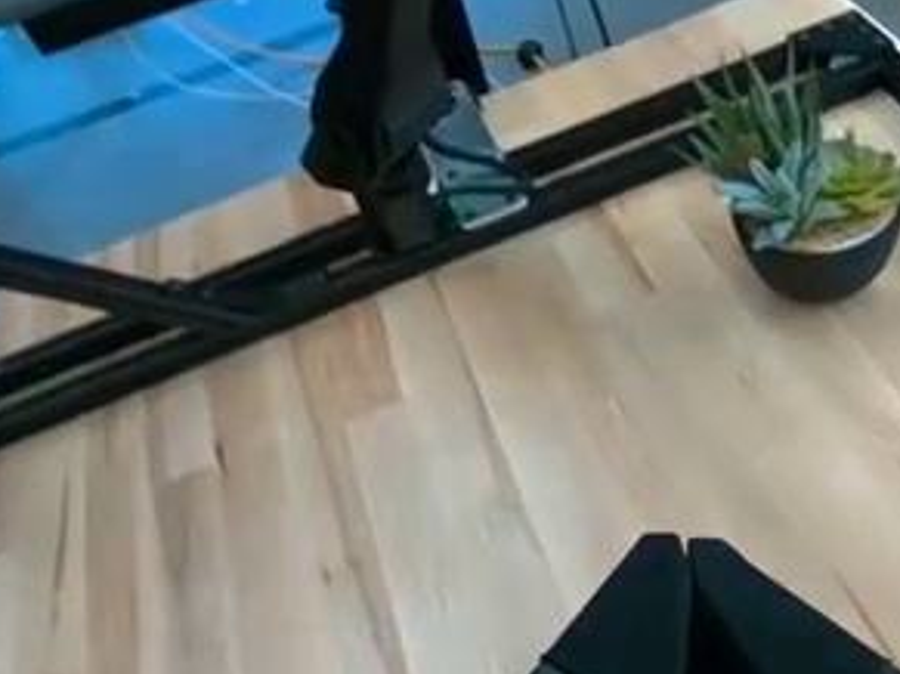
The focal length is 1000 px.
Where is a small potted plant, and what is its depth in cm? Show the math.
Pixel: (818, 190)
Endpoints: (696, 131), (898, 239)
Size in pixels = sqrt((898 - 696)^2 + (239 - 131)^2) = 229 px
Physical size ≈ 13.9 cm
Distance from the camera = focal length * physical size / size in pixels = 1000 * 13.9 / 229 = 60.7 cm
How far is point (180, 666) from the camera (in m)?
0.553
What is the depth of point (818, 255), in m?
0.578
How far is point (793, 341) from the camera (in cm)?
61.6
